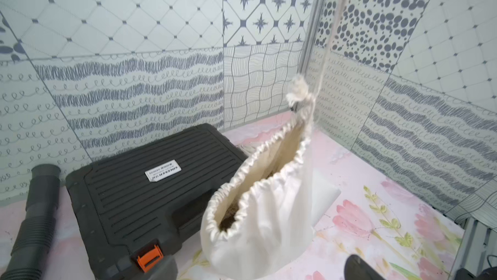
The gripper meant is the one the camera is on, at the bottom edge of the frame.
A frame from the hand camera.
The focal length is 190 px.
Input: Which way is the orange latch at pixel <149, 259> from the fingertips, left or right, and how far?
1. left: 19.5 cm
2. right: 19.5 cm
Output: 1
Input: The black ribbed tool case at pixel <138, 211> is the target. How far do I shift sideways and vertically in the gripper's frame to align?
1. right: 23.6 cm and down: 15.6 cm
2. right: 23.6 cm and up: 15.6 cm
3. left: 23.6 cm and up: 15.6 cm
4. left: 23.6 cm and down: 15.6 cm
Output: 4
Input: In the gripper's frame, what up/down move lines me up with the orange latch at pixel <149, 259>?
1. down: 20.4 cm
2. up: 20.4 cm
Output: 1
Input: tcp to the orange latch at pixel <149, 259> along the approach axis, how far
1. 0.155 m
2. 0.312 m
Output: 1
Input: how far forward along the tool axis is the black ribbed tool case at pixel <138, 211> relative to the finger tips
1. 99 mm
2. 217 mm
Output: 2
